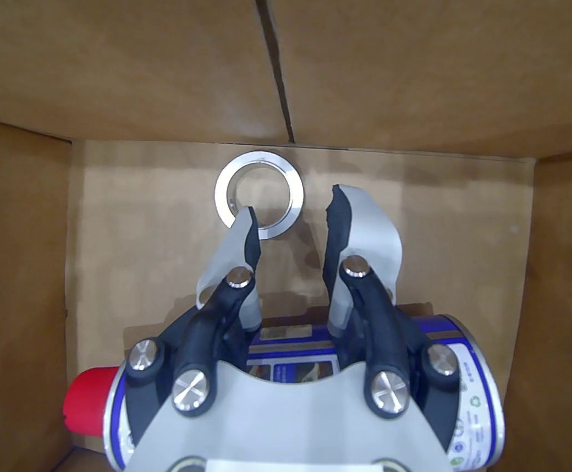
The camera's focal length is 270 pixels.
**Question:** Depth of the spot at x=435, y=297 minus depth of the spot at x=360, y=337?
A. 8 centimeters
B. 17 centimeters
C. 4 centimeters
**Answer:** A

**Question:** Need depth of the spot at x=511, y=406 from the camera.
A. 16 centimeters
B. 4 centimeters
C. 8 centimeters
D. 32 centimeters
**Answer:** A

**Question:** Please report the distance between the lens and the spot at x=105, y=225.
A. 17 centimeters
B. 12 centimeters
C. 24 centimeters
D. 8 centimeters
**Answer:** A

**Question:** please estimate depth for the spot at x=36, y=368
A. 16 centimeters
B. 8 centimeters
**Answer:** A

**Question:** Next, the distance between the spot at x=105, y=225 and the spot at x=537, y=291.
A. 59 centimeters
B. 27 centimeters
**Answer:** B

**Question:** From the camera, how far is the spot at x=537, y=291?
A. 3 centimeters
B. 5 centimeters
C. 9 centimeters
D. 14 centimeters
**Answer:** D

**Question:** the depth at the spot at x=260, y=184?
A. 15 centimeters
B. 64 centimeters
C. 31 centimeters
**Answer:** A

